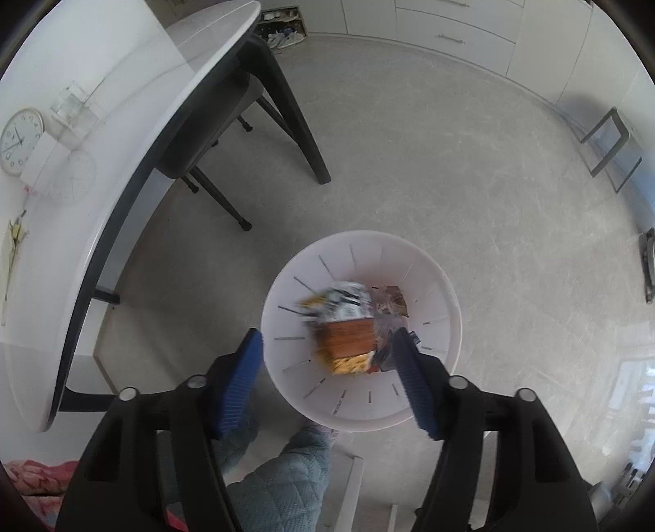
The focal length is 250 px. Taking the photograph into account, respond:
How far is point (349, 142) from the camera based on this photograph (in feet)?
3.348

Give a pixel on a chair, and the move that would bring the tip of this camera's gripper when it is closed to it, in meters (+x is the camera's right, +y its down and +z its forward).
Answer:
[205, 135], offset (-0.314, -0.382, 0.402)

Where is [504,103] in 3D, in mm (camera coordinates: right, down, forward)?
(1043, -974, 952)

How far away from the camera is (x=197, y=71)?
166 mm

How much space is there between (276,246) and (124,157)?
79.3 centimetres

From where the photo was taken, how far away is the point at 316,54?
132.1 centimetres

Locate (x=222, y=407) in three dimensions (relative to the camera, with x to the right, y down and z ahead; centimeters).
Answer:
(-3.7, 4.9, 7.4)

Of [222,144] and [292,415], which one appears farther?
[222,144]

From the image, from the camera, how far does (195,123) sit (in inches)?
20.62

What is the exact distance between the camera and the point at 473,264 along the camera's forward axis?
790mm

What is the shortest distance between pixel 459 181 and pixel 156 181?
4.789ft

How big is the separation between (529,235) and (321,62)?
1.590 m

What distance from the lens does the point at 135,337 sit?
967 millimetres

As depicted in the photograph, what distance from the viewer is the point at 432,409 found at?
69mm

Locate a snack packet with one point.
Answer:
[346, 327]

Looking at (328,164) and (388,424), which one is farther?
(328,164)

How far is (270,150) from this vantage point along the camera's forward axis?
1.087 meters

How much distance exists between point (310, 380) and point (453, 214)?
80.1 centimetres

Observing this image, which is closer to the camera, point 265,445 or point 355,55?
point 265,445
